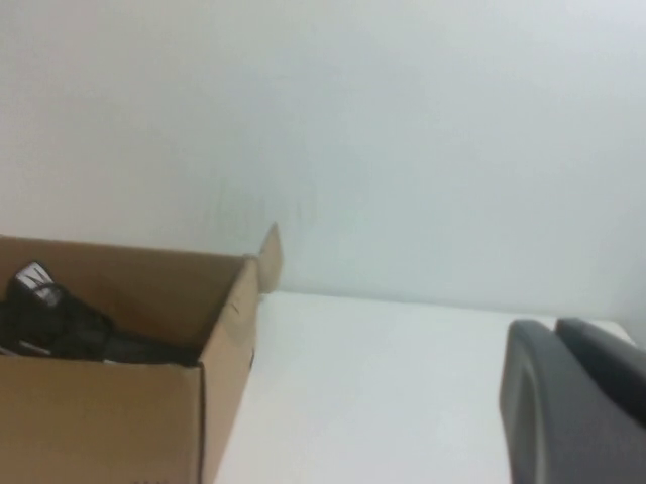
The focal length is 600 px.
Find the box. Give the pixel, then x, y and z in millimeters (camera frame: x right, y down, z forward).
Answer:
[112, 425], at (-128, 112, 390)

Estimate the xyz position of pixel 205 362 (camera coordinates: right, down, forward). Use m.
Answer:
(-0.068, 0.071, 0.380)

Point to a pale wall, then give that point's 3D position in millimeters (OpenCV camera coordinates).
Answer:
[404,121], at (107, -152, 726)

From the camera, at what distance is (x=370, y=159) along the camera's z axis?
0.747 m

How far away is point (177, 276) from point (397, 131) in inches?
12.69

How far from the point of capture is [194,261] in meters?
0.578

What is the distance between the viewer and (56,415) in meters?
0.389

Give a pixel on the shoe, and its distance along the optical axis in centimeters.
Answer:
(61, 327), 50.6 centimeters

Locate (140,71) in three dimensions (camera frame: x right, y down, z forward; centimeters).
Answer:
(-20.8, -21.3, 73.3)

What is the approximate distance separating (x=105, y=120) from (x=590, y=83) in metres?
0.575

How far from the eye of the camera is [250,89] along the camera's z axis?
0.730 metres

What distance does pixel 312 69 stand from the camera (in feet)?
2.345

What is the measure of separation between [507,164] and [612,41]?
0.170 metres

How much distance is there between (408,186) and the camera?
75.4cm

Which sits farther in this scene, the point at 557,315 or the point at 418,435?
the point at 557,315

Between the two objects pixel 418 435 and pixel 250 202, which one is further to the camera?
pixel 250 202

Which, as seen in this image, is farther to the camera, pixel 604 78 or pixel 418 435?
pixel 604 78

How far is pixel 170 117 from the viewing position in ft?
2.463

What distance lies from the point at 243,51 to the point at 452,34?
0.786 ft

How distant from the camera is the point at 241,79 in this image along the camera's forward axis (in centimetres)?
72.6
